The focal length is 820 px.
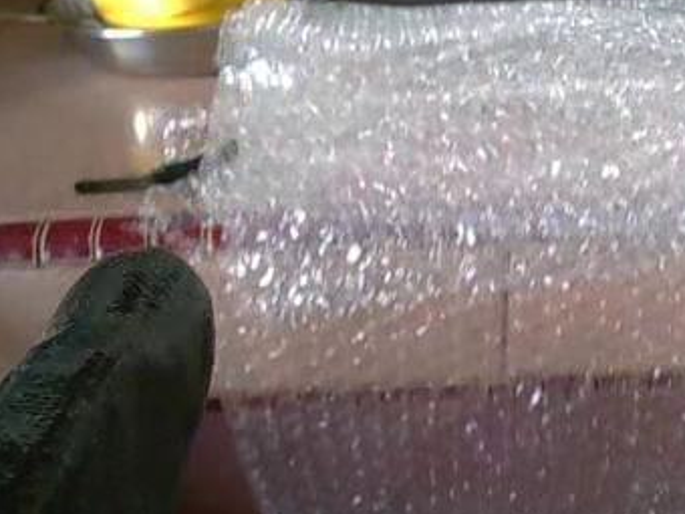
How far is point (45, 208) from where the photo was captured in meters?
0.318

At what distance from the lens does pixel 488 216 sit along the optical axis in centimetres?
26.6

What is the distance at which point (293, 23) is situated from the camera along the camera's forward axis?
0.376m

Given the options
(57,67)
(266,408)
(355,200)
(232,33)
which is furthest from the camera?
(57,67)

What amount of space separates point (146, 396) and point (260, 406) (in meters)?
0.238

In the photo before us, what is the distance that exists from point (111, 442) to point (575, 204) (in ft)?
0.717

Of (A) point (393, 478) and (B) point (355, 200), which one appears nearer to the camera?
(B) point (355, 200)

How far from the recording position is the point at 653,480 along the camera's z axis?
0.340m

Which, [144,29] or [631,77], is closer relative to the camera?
[631,77]

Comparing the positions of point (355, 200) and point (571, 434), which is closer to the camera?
point (355, 200)

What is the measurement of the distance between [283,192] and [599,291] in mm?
112

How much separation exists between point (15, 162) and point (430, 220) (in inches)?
7.46

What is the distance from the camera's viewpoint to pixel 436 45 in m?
0.354

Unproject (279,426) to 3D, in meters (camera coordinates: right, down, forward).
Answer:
(-0.024, 0.066, 0.320)

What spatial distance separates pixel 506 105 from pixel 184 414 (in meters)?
0.242

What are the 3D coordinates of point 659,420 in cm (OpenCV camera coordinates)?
(12.7, 6.5, 31.4)

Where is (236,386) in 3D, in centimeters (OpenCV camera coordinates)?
(-3.9, 4.8, 30.5)

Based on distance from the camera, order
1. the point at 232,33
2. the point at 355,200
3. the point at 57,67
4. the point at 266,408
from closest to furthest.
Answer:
the point at 355,200
the point at 266,408
the point at 232,33
the point at 57,67

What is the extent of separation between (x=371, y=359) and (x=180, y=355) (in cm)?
20.3

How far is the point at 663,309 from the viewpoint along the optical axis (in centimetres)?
26.6

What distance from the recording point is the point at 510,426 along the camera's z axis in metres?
0.318

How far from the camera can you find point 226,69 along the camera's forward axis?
35.0cm

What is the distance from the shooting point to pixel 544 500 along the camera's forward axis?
35.2cm
